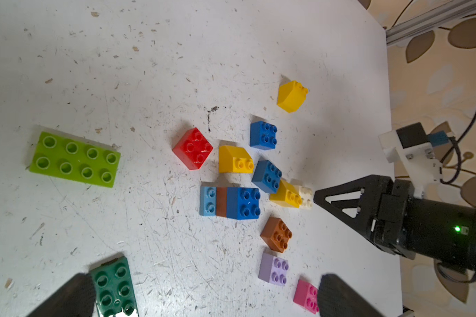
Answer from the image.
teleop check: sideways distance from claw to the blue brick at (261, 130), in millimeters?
75 mm to the right
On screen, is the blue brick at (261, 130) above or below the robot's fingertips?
above
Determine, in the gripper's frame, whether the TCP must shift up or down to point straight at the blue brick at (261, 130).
down
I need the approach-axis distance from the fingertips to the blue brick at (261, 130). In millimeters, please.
about 231 mm
